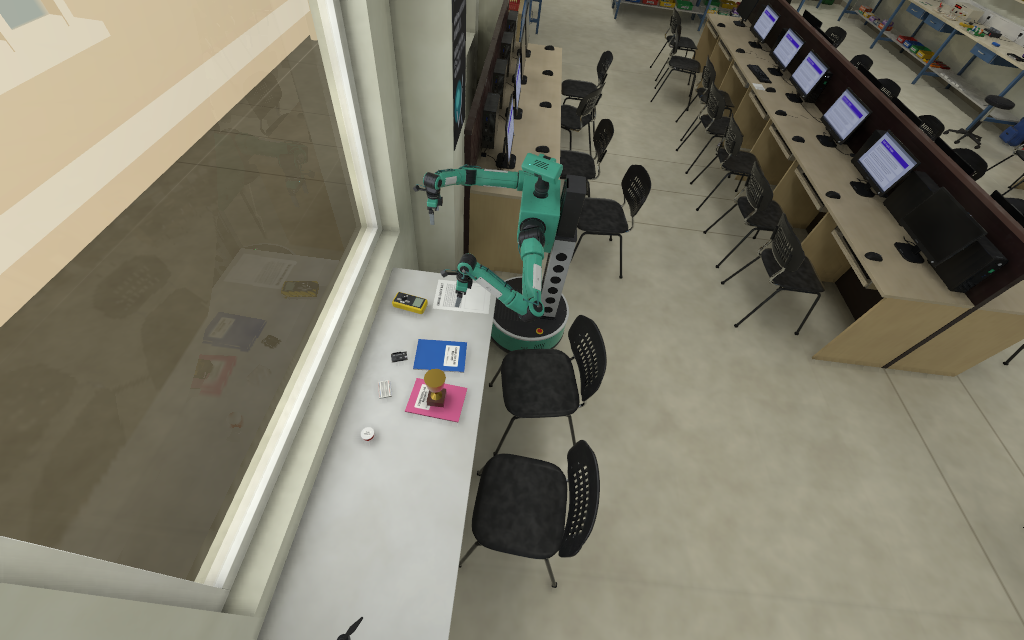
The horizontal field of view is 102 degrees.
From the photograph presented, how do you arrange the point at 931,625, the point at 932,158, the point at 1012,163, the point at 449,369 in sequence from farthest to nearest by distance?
the point at 1012,163 > the point at 932,158 > the point at 931,625 > the point at 449,369

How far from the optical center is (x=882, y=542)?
242.5 centimetres

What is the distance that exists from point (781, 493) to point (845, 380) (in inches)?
46.87

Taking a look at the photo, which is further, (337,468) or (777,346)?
(777,346)

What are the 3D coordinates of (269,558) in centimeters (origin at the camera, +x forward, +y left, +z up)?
(138.2, 80.2, -78.9)

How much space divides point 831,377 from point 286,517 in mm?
3596

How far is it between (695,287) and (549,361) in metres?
1.85

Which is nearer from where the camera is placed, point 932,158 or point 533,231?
point 533,231

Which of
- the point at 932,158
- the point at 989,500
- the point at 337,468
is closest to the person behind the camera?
the point at 337,468

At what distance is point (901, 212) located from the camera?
3.10 m

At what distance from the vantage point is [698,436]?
2723 millimetres

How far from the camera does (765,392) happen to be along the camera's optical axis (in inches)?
117.50

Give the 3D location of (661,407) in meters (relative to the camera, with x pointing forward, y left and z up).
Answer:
(2.828, -1.012, -0.592)

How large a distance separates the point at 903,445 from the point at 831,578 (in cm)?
120.0

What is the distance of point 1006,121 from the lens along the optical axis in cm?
601.7

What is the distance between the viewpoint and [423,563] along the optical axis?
1.49 m

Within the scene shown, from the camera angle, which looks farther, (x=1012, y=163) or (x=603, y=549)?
(x=1012, y=163)

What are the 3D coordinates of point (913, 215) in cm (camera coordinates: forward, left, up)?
(288.7, -277.4, 72.2)

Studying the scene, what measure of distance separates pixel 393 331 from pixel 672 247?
283.1cm

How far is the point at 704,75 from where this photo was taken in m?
4.77

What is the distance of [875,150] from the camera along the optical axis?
10.757 ft

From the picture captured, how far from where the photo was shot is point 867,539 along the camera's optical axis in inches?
95.56

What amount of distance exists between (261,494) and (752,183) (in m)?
3.81
